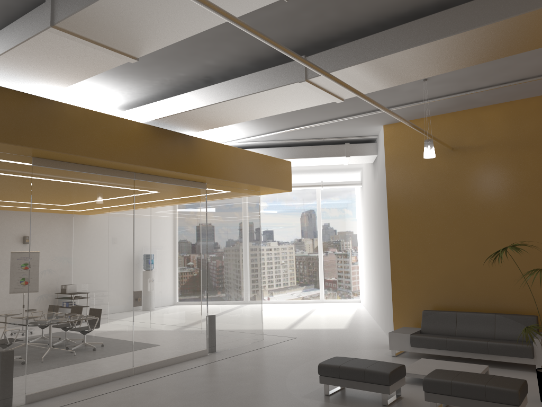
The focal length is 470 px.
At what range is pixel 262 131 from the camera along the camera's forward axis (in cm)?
1010

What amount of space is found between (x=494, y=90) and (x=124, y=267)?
22.2 feet

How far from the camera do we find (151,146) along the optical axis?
297 inches

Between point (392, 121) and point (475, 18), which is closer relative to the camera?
point (475, 18)

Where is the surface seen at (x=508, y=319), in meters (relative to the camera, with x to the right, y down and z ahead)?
(3.99, 1.95, 7.88)

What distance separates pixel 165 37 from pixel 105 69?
1.19m

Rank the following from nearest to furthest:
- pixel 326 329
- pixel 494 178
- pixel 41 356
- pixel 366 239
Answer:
pixel 41 356, pixel 494 178, pixel 326 329, pixel 366 239

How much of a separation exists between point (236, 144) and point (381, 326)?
5614 millimetres

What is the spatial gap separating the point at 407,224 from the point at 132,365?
574cm

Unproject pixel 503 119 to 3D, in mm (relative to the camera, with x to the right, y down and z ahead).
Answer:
(4212, -1523, 8519)

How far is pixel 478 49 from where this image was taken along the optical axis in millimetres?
5167

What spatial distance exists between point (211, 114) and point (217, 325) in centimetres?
419

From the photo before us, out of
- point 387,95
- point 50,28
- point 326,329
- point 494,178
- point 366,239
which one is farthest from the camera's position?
point 366,239

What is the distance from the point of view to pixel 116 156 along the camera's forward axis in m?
6.99

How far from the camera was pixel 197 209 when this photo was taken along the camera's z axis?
898 centimetres

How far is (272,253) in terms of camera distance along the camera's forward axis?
58.8 ft

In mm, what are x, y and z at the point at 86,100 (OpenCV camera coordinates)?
(-3088, -1723, 7858)

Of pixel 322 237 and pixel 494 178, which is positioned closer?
pixel 494 178

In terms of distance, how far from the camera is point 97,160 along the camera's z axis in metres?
6.81

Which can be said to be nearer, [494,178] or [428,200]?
[494,178]

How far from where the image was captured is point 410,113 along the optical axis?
9.08 m

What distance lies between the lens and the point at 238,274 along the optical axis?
9.79 m

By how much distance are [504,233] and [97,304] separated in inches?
274
